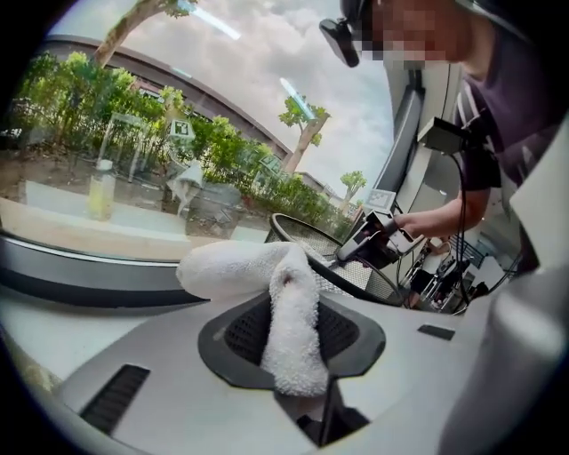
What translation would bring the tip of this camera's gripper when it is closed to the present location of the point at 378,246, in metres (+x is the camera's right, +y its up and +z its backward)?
(0.194, 0.008, -0.150)

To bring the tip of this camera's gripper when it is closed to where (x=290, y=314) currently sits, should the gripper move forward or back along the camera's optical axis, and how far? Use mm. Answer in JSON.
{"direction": "back", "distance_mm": 24}

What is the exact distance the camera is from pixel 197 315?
0.063 meters

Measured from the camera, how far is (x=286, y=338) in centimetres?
7.7

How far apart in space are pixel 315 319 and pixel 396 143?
1373mm

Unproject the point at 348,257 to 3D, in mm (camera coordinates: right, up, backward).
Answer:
(132, -67, -269)

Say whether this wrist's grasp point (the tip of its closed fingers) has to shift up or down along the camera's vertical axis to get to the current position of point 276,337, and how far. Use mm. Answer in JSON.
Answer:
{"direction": "down", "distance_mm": 27}

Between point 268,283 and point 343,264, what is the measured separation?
23.3 centimetres

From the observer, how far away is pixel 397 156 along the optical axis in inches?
32.18

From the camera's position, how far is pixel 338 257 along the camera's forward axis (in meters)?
0.287

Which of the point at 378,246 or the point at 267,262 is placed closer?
the point at 267,262

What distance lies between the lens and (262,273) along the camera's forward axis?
111 mm

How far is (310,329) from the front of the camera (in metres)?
0.084

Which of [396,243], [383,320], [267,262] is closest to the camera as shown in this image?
[383,320]

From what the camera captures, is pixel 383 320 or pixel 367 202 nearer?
pixel 383 320

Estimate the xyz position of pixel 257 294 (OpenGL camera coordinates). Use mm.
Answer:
(-23, -55, -99)

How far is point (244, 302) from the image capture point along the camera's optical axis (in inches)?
3.34

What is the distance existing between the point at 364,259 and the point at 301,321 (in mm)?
249

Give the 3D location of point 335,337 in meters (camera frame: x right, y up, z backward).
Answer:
(0.034, -0.078, -0.074)

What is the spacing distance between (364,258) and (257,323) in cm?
27.4

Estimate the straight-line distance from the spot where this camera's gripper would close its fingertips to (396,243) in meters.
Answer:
0.235

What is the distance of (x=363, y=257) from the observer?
27.3 centimetres

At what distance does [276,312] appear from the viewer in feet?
0.299

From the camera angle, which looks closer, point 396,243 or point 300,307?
point 300,307

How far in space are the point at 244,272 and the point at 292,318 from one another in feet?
0.180

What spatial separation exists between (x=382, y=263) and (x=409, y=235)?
0.087 metres

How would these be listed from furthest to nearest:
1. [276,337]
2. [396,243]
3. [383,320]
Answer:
[396,243], [276,337], [383,320]
